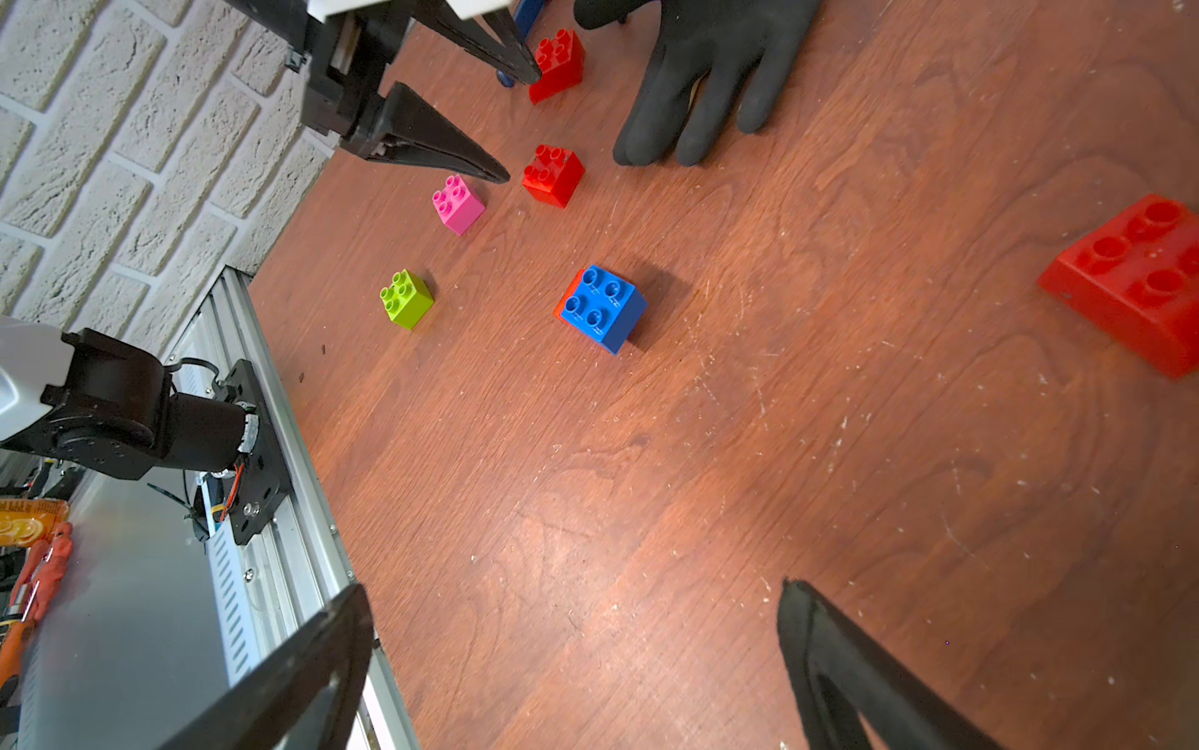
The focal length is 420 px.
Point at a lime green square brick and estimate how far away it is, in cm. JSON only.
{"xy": [406, 298], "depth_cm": 33.0}
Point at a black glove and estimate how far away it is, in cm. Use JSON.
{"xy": [714, 35], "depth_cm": 24.8}
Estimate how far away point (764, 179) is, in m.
0.227
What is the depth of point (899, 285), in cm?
18.3
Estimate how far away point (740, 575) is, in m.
0.183
